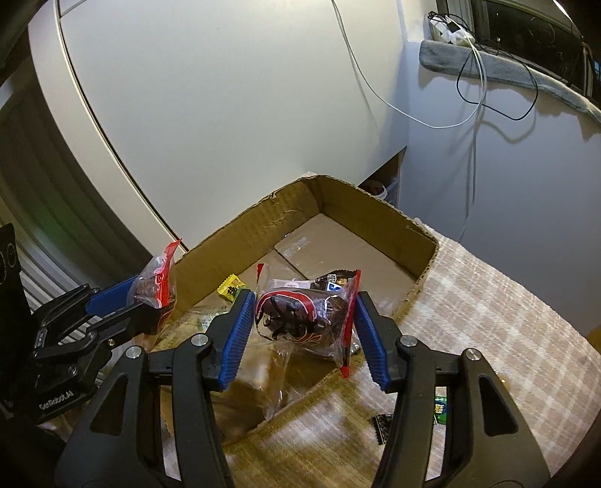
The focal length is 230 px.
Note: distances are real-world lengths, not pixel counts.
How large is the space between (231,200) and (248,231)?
0.318 feet

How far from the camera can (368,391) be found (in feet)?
0.508

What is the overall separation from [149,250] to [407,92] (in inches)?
26.03

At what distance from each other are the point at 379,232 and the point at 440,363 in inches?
6.83

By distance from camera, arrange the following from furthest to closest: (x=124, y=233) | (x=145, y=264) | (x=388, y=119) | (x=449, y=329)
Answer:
(x=388, y=119), (x=145, y=264), (x=124, y=233), (x=449, y=329)

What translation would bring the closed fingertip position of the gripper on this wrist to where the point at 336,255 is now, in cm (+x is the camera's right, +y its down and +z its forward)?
(3.6, -1.7, 12.0)

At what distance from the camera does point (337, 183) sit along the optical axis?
241 mm

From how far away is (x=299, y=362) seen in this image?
0.184 m

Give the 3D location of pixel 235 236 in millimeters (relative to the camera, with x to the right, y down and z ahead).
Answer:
(-72, 0, 242)

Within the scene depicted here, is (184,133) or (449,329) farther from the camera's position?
(184,133)

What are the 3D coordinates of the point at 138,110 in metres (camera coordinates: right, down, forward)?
(-0.177, -0.137, 0.175)

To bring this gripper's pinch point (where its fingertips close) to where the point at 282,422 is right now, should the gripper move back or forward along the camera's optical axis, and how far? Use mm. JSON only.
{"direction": "forward", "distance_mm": 20}

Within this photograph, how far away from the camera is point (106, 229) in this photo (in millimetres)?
302

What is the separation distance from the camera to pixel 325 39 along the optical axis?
0.270 metres

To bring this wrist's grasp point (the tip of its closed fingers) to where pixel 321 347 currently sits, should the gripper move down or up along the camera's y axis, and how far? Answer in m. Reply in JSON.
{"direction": "down", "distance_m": 0.019}

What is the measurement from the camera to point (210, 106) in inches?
9.14

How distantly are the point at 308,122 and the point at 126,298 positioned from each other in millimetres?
347

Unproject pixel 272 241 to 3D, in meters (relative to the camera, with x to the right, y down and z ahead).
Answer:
(-0.035, 0.005, 0.272)

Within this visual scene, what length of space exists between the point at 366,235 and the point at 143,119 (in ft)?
0.925

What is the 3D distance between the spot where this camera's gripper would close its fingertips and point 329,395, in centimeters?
10.3

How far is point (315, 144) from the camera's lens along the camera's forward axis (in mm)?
379

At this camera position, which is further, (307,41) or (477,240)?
(477,240)

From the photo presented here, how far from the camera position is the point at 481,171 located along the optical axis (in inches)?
17.58

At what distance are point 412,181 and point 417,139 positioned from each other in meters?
0.152

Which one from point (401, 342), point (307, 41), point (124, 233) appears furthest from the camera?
point (124, 233)

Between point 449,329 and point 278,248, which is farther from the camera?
point 278,248

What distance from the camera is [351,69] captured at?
1.104ft
